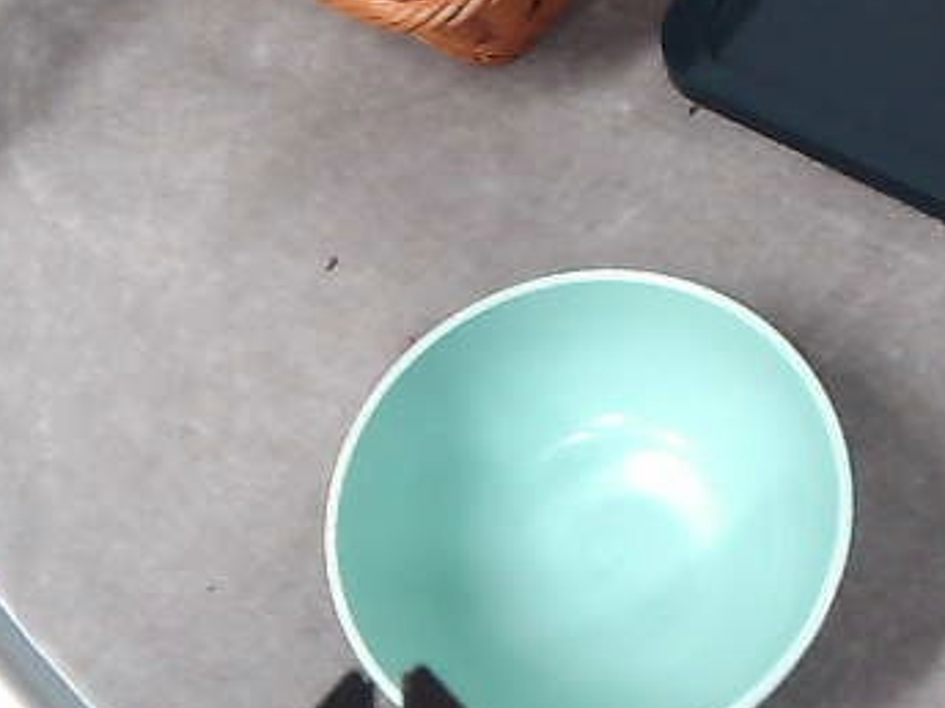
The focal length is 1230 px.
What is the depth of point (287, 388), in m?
0.389
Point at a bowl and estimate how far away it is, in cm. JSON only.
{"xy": [591, 514], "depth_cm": 33.5}
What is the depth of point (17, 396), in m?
0.429
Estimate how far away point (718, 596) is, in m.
0.306
